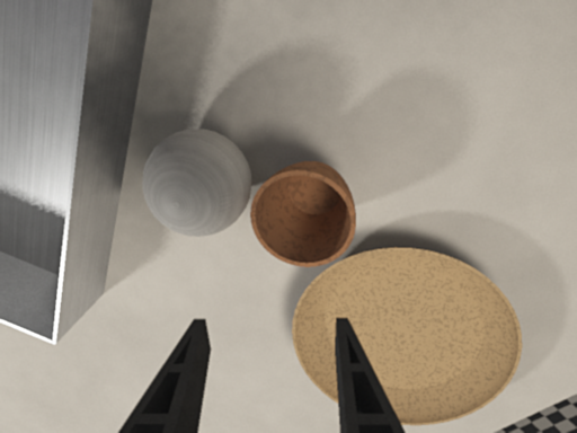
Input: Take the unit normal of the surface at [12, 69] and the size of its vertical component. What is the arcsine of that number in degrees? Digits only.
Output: 90
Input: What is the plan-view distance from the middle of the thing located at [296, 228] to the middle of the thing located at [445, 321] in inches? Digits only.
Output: 4.1
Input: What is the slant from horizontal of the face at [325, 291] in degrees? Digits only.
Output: 34
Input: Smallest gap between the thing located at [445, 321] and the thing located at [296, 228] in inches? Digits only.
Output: 0.6
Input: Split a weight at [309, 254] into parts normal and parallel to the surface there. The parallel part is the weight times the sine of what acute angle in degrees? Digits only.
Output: 83
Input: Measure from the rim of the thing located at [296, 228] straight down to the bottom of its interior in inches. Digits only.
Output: 1.5
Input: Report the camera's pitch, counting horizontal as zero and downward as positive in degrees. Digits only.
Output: 62
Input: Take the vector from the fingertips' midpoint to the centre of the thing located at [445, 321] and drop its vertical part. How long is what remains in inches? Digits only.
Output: 4.3
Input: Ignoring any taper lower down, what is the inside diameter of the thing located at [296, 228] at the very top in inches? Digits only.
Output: 1.9
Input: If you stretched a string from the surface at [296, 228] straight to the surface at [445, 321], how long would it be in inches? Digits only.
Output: 4.3
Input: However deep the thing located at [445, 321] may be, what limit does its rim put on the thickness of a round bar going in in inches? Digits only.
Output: 5.1
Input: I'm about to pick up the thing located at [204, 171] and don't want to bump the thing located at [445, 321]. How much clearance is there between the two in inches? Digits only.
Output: 2.3
